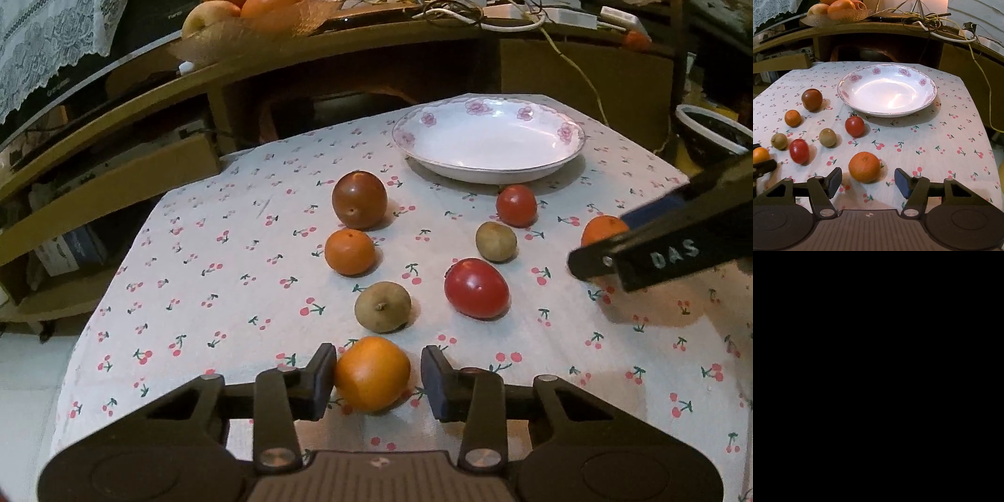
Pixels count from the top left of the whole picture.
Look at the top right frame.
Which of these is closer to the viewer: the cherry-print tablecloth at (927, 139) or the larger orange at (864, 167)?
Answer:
larger orange
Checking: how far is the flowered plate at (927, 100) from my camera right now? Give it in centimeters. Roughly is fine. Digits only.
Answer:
22
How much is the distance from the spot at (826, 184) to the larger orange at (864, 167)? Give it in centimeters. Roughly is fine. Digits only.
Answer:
6
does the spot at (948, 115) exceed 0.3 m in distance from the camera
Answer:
no
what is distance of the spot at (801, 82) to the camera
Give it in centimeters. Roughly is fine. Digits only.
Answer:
33
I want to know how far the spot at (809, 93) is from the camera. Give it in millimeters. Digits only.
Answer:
230
